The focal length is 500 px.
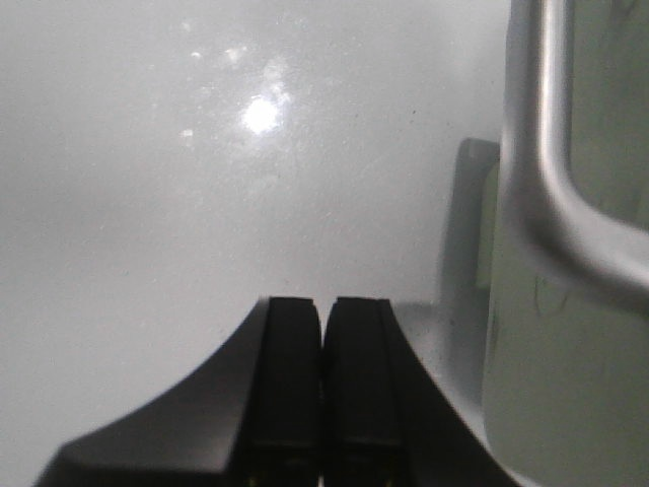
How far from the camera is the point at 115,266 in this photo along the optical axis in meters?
0.309

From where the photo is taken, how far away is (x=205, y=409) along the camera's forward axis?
73mm

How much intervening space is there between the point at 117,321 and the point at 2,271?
2.88 inches

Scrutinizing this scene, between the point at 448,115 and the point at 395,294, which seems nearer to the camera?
the point at 395,294

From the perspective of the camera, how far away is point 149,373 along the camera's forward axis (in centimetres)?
29.6

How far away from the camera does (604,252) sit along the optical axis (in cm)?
11.6

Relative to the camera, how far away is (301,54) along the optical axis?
1.218 feet

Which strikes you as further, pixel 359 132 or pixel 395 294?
pixel 359 132

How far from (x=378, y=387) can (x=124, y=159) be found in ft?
0.955

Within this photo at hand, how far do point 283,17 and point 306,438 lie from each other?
0.357 meters

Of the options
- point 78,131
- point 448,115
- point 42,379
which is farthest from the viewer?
point 448,115

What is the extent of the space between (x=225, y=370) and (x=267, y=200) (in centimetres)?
25.8

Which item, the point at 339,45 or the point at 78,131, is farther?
the point at 339,45

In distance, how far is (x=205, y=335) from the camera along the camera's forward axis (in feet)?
1.006

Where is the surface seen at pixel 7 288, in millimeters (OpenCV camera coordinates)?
(-187, 40, 296)

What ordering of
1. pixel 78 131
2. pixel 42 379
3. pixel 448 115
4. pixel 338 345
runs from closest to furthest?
pixel 338 345 < pixel 42 379 < pixel 78 131 < pixel 448 115

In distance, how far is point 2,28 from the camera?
0.339 m

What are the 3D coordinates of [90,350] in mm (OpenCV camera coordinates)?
(-138, 76, 294)

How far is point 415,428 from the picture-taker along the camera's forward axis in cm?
7.3

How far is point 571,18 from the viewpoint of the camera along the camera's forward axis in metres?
0.135

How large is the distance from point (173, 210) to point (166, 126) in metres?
0.060

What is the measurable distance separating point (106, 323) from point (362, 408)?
263 mm

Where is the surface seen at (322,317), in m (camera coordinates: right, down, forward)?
(-0.002, 0.062, 0.324)
